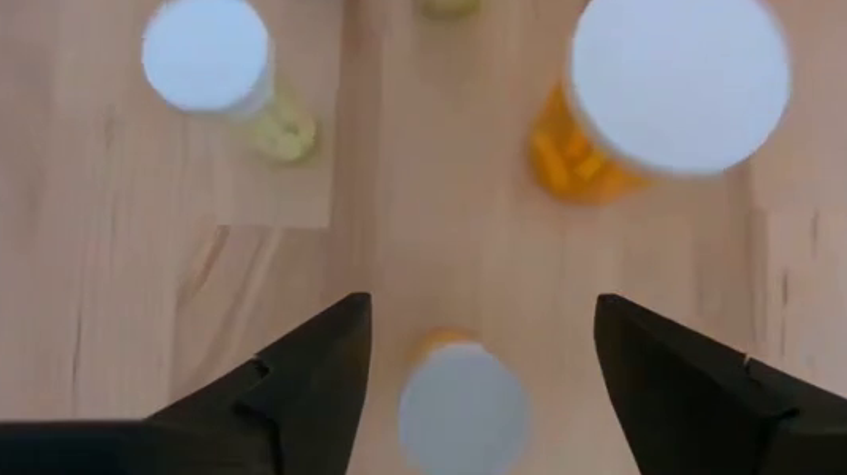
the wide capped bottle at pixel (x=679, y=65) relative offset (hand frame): 0.038 m right; 0.049 m up; 0.014 m forward
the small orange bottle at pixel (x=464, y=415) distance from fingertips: 0.021 m
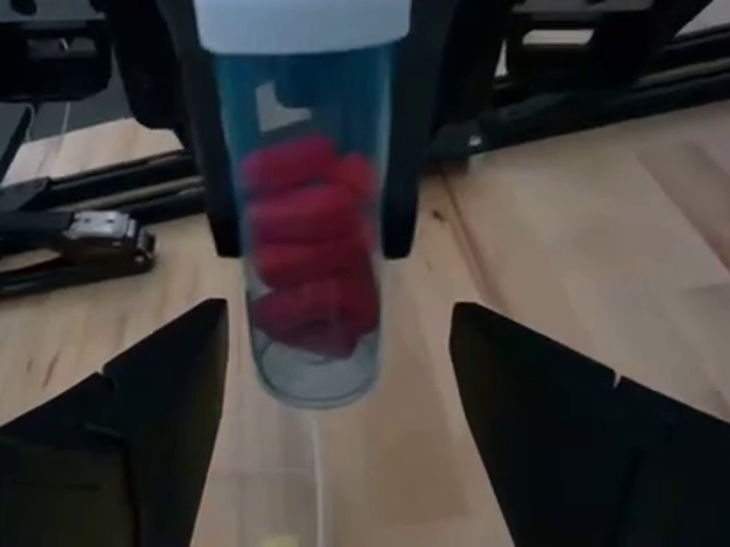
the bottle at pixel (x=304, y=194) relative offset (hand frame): 0.009 m left; 0.033 m up; 0.020 m back
